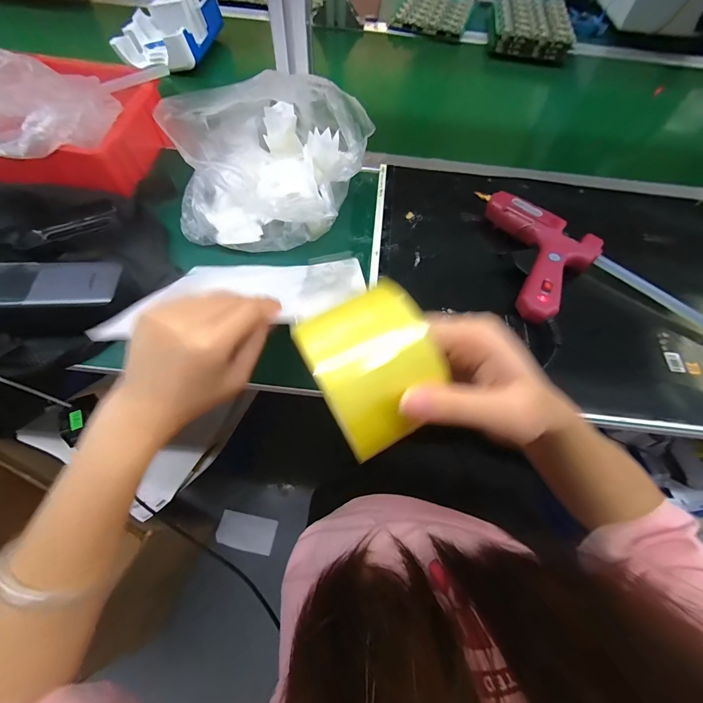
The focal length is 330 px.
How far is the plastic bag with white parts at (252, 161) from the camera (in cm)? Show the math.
Endpoints: (160, 127), (375, 127)
Physical size ~ 25.2 cm
Size in pixels = 375 - 160 = 215 px
Depth = focal length * physical size / size in pixels = 330 * 25.2 / 215 = 38.7 cm
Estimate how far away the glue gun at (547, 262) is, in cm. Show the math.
Endpoints: (475, 194), (598, 258)
Physical size ~ 17.4 cm
Size in pixels = sqrt((598 - 475)**2 + (258 - 194)**2) = 139 px
Depth = focal length * physical size / size in pixels = 330 * 17.4 / 139 = 41.3 cm
